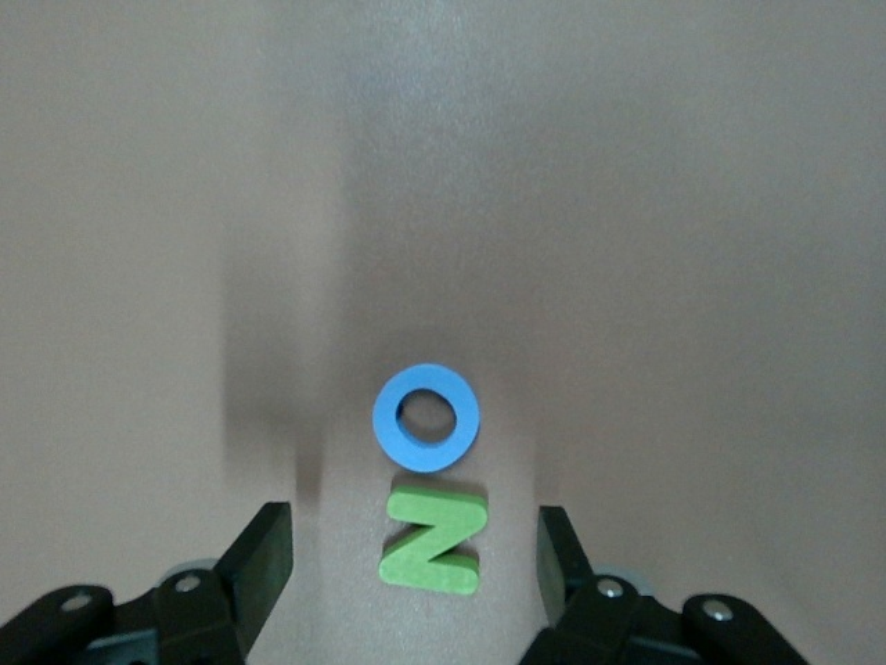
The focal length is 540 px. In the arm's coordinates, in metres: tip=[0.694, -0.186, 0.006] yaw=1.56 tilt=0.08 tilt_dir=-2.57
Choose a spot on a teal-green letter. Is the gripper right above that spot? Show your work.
Teal-green letter: pixel (417, 561)
Where the gripper would land: (414, 540)
Error right in the picture ≈ 0.001 m
Error up in the picture ≈ -0.007 m
Picture right, in the arm's axes = (cos(yaw), sin(yaw)) = (cos(1.56), sin(1.56)) = (0.011, 1.000)
Picture up, in the arm's axes = (-sin(yaw), cos(yaw)) = (-1.000, 0.011)
Move = error right × picture right + error up × picture up = 0.001 × (0.011, 1.000) + (-0.007) × (-1.000, 0.011) = (0.007, 0.001) m
Goal = tip + move = (0.694, -0.186) + (0.007, 0.001) = (0.701, -0.185) m
Distance to move = √(0.007² + 0.001²) = 0.007 m
Lined up (within 0.02 m)? 0.007 < 0.02, so yes
